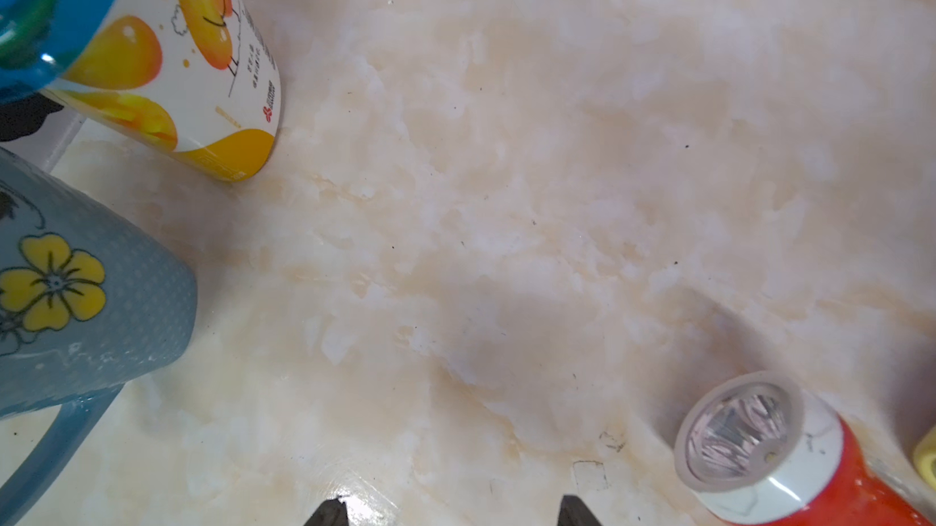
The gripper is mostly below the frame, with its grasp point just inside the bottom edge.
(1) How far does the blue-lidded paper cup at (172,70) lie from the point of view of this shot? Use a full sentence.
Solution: The blue-lidded paper cup at (172,70) is at a depth of 11.6 centimetres.
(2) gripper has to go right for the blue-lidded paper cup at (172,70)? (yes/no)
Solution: No.
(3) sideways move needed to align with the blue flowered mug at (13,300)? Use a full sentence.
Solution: In the left-right direction, the blue flowered mug at (13,300) is displaced from the claw by 10.5 centimetres left.
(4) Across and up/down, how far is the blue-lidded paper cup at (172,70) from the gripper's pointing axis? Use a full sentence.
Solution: Aligning the claw with the blue-lidded paper cup at (172,70) in the gripper's frame takes 8.3 centimetres left and 9.7 centimetres up.
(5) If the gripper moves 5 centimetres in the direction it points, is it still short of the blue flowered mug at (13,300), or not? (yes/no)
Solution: No.
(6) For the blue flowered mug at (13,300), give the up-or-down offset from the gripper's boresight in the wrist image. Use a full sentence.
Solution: For the arm to point straight at the blue flowered mug at (13,300), its up/down shift in the gripper's own frame is 4.8 centimetres up.
